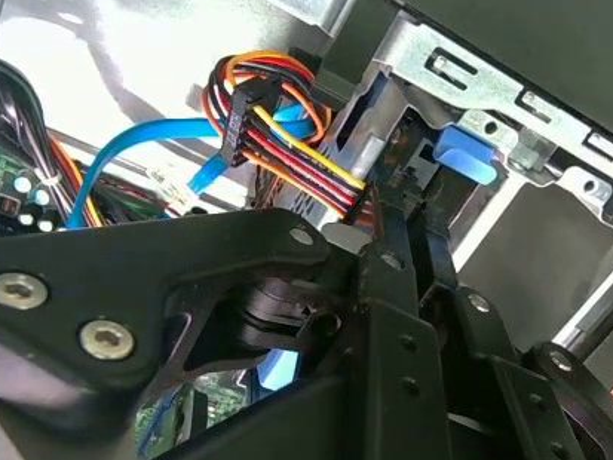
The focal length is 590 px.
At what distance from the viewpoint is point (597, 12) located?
122 millimetres

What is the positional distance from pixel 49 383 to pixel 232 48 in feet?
0.81

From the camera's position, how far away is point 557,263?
0.21 m

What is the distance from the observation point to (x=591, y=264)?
196 mm

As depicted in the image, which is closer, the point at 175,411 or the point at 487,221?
the point at 487,221

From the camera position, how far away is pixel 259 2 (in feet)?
0.93

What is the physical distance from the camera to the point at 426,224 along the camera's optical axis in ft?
0.49

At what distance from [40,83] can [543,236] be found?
241mm

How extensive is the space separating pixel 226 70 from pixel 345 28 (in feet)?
0.16

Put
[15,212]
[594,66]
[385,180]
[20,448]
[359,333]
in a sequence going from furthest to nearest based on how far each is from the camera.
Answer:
[15,212], [385,180], [594,66], [359,333], [20,448]

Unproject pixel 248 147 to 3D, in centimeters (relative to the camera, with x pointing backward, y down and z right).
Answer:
(-16.1, -2.2, -1.5)

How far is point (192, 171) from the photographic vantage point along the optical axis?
1.032 feet

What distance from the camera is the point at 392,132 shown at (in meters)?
0.16

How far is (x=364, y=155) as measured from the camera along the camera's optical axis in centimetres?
16.3

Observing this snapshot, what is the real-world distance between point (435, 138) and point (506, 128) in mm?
19

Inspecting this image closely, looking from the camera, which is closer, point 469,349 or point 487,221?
point 469,349

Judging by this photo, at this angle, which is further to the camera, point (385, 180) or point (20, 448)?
point (385, 180)

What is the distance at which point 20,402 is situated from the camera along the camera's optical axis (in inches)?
2.81

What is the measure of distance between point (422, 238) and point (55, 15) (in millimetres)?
220

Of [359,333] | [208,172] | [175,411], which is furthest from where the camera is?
[175,411]

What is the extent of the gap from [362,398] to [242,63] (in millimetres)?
116

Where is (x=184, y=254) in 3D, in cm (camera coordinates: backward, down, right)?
(-9.6, 0.4, -1.9)

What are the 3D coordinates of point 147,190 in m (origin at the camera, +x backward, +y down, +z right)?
(-0.280, -0.018, -0.073)
